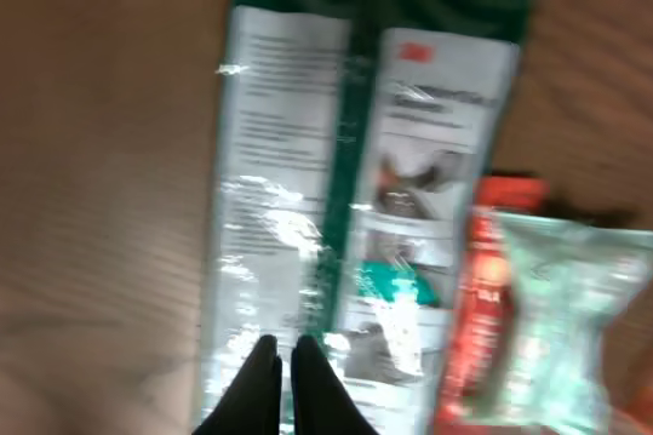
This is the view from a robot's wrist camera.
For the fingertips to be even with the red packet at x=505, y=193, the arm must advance five inches.
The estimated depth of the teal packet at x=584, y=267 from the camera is eight inches.
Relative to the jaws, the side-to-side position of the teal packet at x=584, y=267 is seven inches to the right.
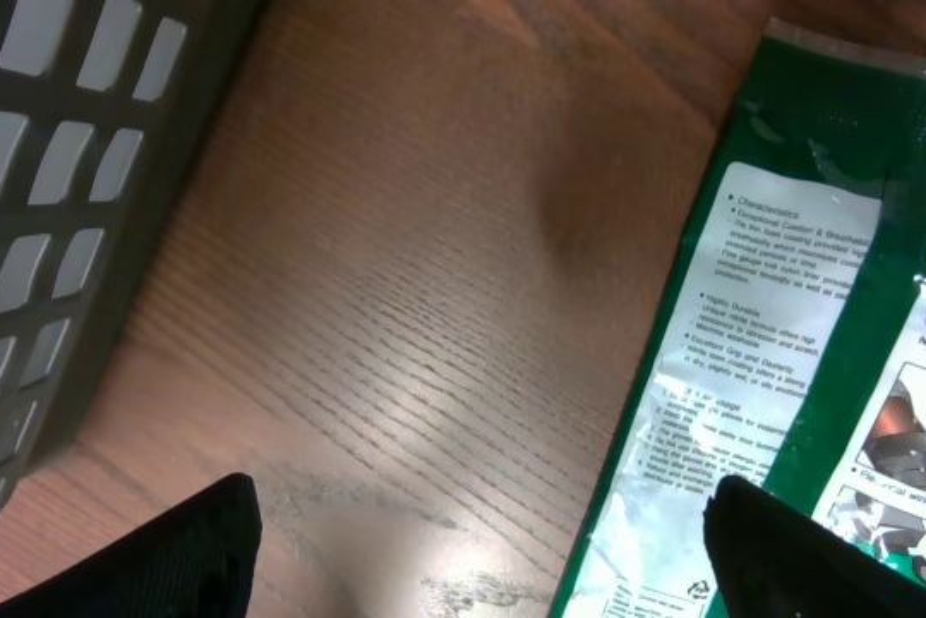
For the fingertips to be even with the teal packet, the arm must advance three inches.
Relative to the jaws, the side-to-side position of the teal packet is five inches to the right.
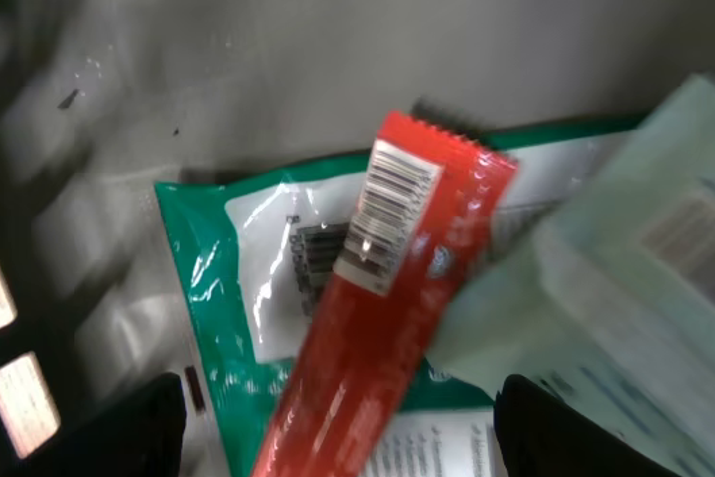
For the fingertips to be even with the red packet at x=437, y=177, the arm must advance one inch.
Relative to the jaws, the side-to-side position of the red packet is one inch to the right.
